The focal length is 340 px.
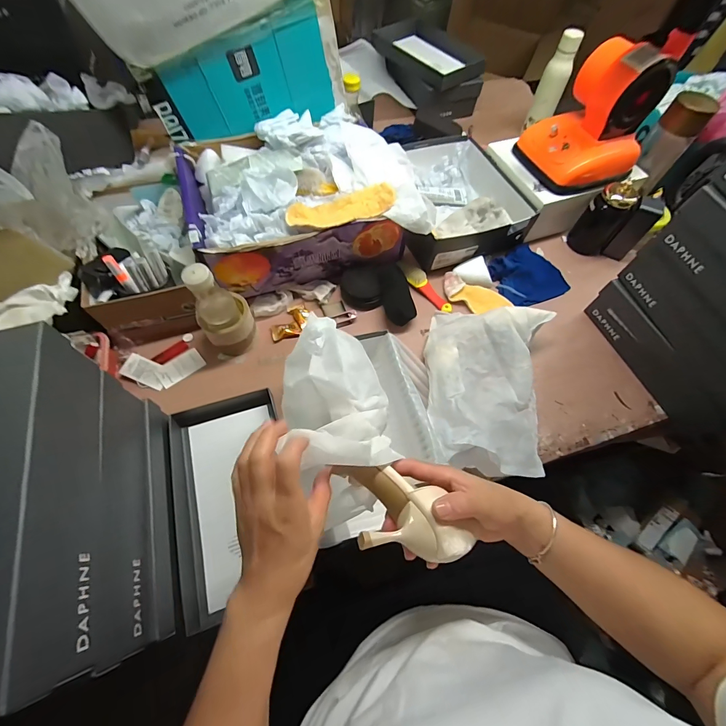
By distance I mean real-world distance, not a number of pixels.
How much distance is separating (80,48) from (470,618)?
1.20m

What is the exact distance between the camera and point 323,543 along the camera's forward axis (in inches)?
16.41

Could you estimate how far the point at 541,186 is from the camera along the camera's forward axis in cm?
73.3

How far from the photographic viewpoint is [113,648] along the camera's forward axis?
32.0 centimetres

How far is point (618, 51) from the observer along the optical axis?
616 millimetres

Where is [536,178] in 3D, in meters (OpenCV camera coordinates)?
(0.371, -0.396, 0.737)

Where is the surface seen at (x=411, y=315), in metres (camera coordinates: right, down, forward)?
(0.096, -0.092, 0.672)

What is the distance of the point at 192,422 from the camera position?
0.57 m

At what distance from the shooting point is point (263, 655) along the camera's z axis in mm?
276

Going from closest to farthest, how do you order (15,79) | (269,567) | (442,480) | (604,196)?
(269,567) < (442,480) < (15,79) < (604,196)

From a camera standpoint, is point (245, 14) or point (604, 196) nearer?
point (245, 14)

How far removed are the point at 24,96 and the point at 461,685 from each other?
0.93 m

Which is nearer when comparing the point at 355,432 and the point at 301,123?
the point at 355,432

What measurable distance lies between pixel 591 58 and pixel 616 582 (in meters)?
0.87

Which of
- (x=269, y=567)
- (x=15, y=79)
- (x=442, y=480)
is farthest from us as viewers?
(x=15, y=79)

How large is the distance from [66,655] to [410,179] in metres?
0.74

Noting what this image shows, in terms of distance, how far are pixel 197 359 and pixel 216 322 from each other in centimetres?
10.0

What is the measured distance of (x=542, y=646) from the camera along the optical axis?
37.4 cm

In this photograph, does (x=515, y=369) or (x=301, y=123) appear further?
(x=301, y=123)

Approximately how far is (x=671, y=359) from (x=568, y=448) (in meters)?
0.23

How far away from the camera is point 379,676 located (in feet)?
1.07

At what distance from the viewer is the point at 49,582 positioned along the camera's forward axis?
27.0cm

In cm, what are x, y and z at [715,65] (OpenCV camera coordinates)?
(92.7, -78.2, 90.4)
